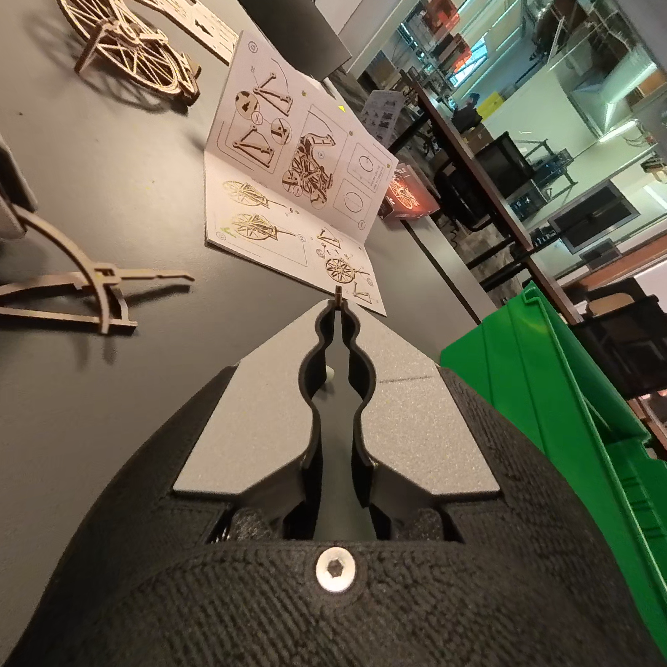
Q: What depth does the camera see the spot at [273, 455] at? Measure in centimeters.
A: about 7.2 centimeters
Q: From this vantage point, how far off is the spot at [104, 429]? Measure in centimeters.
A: about 11.4 centimeters
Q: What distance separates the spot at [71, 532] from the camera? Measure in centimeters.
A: about 9.7 centimeters
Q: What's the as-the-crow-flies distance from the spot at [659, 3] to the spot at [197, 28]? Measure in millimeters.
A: about 5335 millimeters
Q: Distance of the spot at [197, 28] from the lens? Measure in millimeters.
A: about 320 millimeters
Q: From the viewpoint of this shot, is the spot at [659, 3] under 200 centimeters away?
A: no
